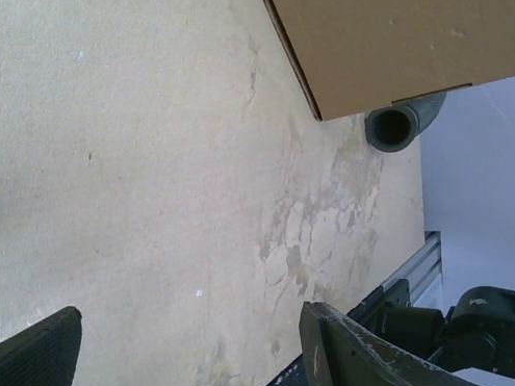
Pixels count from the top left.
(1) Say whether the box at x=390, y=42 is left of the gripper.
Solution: no
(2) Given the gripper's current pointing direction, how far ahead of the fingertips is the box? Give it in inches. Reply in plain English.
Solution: 10 inches.
